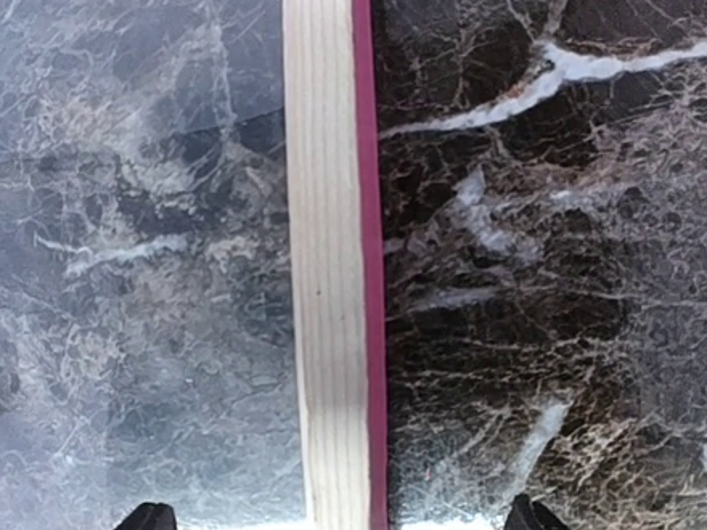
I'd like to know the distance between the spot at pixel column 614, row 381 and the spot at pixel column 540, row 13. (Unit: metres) approx 0.089 m
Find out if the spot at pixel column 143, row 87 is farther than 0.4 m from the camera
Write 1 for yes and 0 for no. 0
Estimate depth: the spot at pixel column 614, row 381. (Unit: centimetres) It's roughly 12.0 cm from the lens.
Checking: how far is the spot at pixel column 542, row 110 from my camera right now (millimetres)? It's about 119 mm away.
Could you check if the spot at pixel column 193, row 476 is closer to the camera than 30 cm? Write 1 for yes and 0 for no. 1
